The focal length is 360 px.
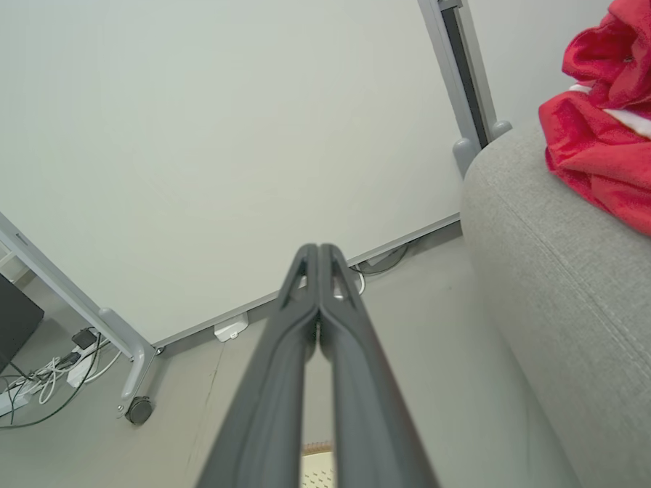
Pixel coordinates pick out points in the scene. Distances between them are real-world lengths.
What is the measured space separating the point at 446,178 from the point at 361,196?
0.19 meters

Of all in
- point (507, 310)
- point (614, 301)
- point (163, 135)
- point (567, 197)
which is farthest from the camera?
point (163, 135)

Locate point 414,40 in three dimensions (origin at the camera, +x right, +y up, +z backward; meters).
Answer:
(0.157, 0.361, -0.620)

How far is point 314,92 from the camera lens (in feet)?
2.16

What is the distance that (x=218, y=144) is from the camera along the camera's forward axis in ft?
2.30

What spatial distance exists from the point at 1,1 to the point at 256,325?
844 mm

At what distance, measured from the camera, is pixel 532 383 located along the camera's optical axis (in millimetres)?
397

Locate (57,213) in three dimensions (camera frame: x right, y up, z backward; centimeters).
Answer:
(-59.6, 6.8, -76.6)

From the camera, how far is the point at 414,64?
2.106 feet

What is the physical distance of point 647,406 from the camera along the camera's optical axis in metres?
0.19

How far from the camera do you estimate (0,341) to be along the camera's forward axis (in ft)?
5.50

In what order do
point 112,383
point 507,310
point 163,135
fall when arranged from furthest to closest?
point 112,383 > point 163,135 > point 507,310

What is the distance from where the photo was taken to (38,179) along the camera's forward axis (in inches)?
28.41

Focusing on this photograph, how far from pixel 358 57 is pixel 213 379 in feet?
2.61

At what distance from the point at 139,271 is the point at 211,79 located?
19.62 inches

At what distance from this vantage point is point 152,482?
72.1 cm

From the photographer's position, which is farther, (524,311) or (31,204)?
(31,204)

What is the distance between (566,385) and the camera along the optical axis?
0.868ft

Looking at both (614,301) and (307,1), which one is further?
(307,1)

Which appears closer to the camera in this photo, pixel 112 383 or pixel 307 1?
pixel 307 1

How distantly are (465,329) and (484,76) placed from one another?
475mm

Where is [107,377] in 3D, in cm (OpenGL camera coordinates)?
(-70.3, -43.1, -112.8)

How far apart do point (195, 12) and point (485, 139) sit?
1.958ft
